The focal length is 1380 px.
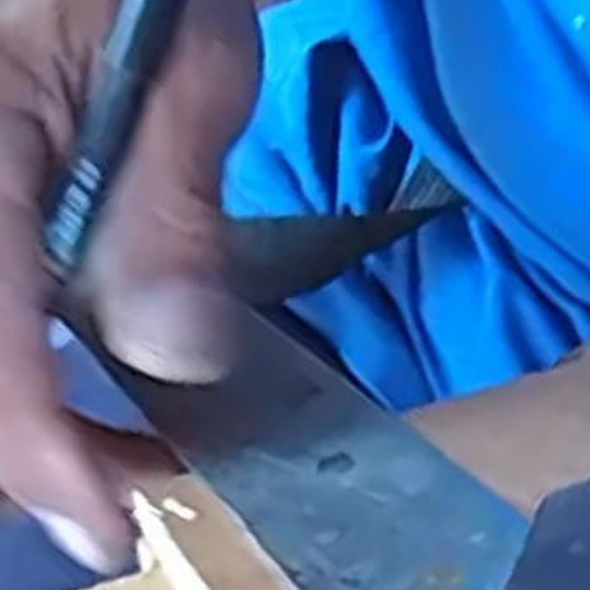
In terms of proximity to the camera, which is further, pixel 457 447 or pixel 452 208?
pixel 452 208

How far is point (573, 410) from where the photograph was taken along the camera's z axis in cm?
23.7

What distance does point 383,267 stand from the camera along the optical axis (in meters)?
0.365

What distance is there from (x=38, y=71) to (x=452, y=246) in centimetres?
14.5

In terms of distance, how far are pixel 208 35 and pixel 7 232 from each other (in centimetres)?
5.0

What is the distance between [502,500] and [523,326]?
128 millimetres

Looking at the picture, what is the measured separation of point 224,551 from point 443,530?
32 millimetres

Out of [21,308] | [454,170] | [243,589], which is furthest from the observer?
[454,170]

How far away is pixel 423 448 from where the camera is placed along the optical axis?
227 millimetres

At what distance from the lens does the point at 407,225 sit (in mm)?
359

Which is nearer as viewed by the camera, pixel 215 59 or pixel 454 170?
pixel 215 59

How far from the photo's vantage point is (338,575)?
0.634 ft

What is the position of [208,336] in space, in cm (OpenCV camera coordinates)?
(-1.4, 0.7, 23.3)

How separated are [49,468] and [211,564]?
0.130 ft

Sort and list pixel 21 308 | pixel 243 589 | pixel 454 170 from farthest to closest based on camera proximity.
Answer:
pixel 454 170 → pixel 21 308 → pixel 243 589

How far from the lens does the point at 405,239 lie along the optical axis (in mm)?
361

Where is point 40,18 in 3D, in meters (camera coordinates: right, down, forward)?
(-0.044, -0.048, 0.242)

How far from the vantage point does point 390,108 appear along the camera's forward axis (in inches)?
14.53

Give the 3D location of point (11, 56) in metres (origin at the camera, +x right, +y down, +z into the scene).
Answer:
(-0.049, -0.041, 0.240)

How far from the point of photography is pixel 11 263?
0.230m

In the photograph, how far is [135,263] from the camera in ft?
0.776

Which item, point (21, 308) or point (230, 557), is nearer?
point (230, 557)

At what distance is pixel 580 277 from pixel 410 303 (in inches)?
1.91
